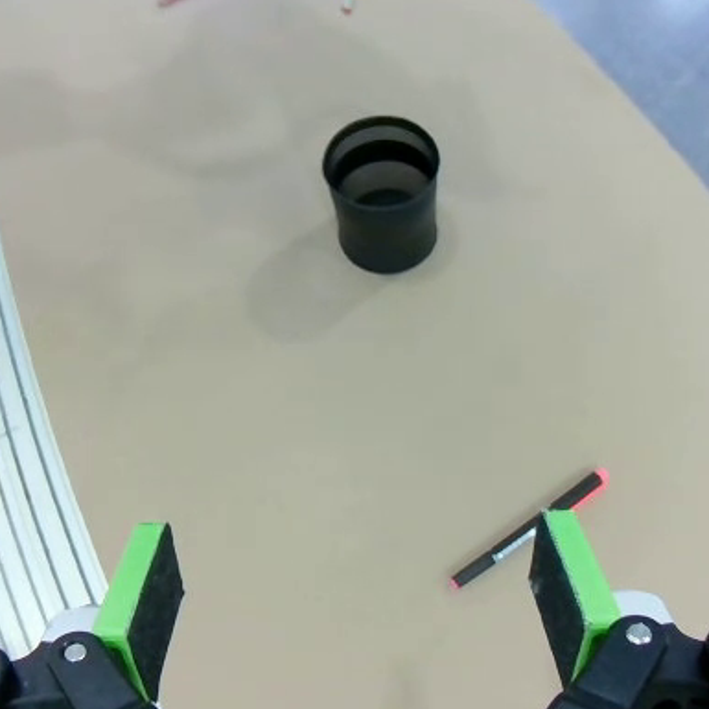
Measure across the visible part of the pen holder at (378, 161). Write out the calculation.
Real size ≈ 12.2 cm
Edge pixels: (381, 116), (381, 273)
Size in pixels = 273 − 116 = 157 px
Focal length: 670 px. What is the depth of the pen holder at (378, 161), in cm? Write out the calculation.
Depth = focal length × real size / size in pixels = 670 × 12.2 / 157 = 52.1 cm
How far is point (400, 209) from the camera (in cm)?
45.0
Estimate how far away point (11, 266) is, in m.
0.580
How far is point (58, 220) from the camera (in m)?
0.592
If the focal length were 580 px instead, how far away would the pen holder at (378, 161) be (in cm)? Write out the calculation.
Depth = focal length × real size / size in pixels = 580 × 12.2 / 157 = 45.1 cm
